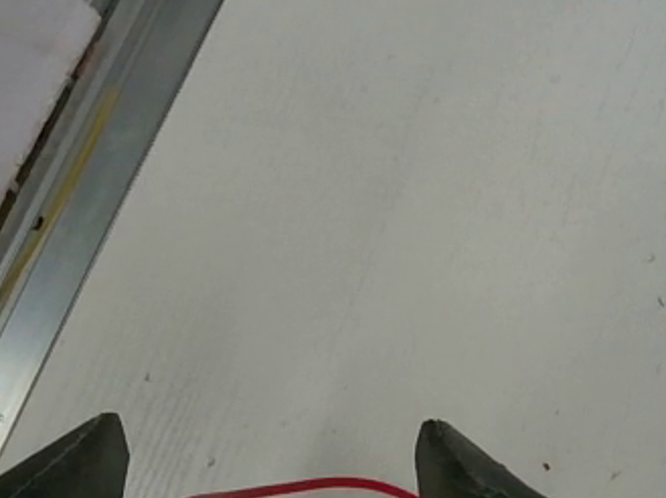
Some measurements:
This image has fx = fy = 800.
please estimate depth for point (84, 482)
[A] 64 mm
[B] 121 mm
[C] 34 mm

[B] 121 mm

What's the as-the-crow-flies distance from point (71, 197) to point (241, 337)?
[A] 87 mm
[B] 130 mm
[C] 194 mm
[D] 58 mm

[A] 87 mm

Give me the range from the camera to point (175, 167).
[A] 306 mm
[B] 211 mm
[C] 444 mm
[D] 145 mm

[A] 306 mm

